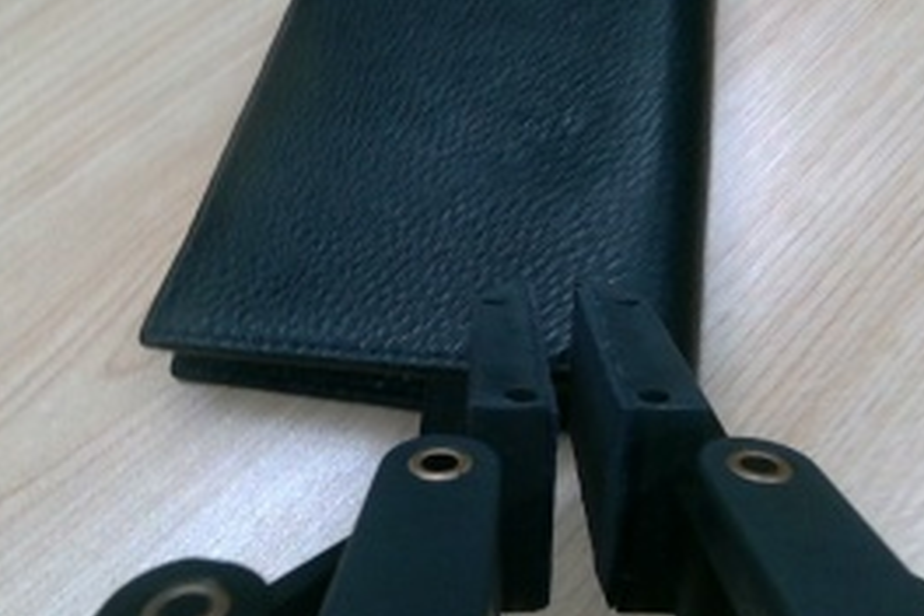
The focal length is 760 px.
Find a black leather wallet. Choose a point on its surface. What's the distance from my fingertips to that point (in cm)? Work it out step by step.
Where the fingertips would meet: at (544, 352), depth ≈ 11.4 cm
Black leather wallet: at (467, 155), depth ≈ 13.5 cm
Forward = object depth - fingertip depth = 13.5 - 11.4 = 2.1 cm
Right of the fingertips ≈ -1.2 cm
Down from the fingertips ≈ -3.3 cm
Distance = √(forward² + right² + down²) = √(2.1² + (-1.2)² + (-3.3)²) = 4.1 cm
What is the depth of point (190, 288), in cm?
13.7
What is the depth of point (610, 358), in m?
0.08
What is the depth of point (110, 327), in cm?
15.2
